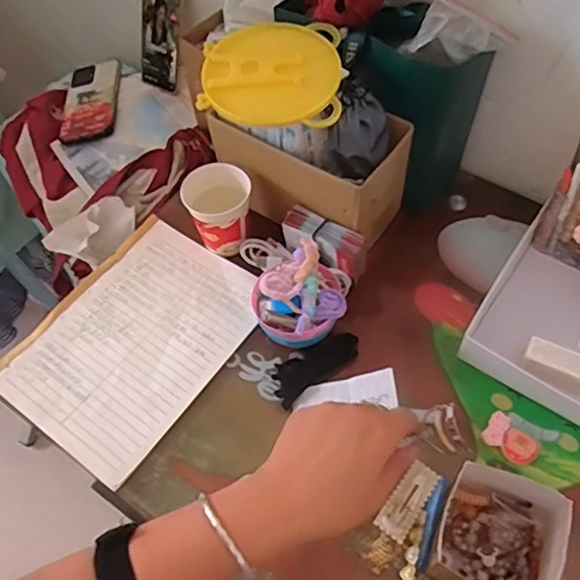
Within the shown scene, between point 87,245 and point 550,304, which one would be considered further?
point 87,245

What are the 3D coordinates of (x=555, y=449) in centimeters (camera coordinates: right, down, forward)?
(24.1, 14.5, 52.4)

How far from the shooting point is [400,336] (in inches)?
23.45

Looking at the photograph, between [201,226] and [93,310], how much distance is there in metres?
0.149

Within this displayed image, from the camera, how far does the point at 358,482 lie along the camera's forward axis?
0.364 metres

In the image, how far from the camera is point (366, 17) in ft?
1.821

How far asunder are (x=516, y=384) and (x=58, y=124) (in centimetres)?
70.4

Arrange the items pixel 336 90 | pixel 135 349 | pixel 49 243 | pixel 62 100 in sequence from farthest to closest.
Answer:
pixel 62 100 → pixel 49 243 → pixel 135 349 → pixel 336 90

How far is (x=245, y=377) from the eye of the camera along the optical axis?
1.904 ft

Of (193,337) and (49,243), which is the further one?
(49,243)

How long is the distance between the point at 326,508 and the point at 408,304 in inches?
12.16

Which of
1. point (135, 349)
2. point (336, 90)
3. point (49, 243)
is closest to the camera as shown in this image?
point (336, 90)

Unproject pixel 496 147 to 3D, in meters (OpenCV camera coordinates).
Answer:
(0.231, -0.160, 0.646)

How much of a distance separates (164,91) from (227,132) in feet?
0.939

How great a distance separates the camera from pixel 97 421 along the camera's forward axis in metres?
0.560

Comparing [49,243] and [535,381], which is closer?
[535,381]

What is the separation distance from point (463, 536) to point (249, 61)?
46.6cm

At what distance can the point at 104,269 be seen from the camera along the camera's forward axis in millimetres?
652

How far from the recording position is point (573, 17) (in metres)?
0.516

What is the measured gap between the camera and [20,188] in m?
0.796

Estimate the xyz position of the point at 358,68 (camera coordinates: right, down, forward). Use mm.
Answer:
(75, -244, 635)

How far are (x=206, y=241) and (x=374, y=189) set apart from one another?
19.5 centimetres

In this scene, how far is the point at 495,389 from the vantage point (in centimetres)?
56.1
